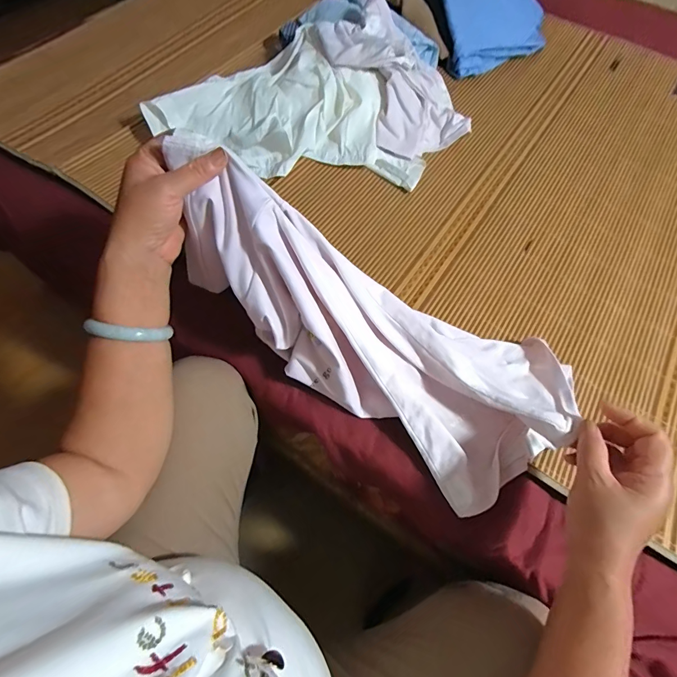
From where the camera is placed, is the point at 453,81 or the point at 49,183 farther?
the point at 453,81

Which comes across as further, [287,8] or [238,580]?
[287,8]

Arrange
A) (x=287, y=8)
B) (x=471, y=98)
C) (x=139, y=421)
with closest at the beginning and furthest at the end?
1. (x=139, y=421)
2. (x=471, y=98)
3. (x=287, y=8)

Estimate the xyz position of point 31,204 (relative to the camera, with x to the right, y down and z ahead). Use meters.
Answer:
(-0.489, -0.213, 0.611)

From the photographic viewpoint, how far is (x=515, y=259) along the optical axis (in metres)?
0.57

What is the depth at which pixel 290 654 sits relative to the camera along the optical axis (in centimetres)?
32.2

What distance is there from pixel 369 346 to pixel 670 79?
93.1 centimetres

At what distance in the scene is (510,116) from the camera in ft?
2.35

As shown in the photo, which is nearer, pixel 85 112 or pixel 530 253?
pixel 530 253

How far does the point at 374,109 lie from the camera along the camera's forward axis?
0.62 metres

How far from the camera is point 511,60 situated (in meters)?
0.80

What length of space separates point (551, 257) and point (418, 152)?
275mm

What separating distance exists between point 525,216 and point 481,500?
0.45 meters

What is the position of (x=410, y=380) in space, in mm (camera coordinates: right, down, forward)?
(82, 47, 428)

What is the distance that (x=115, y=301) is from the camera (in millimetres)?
348

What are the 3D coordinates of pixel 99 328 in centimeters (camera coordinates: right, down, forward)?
(-20.9, -0.8, 33.3)

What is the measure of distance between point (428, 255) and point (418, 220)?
2.95 inches

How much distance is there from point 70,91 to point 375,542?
3.225 ft

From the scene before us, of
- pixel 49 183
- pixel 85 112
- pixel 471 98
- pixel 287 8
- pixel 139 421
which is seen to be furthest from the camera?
pixel 287 8

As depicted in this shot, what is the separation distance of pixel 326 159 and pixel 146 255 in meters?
0.38

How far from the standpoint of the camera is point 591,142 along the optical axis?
2.308 feet

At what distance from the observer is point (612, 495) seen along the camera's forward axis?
0.30 metres

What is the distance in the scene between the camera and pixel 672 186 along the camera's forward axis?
67.3 centimetres
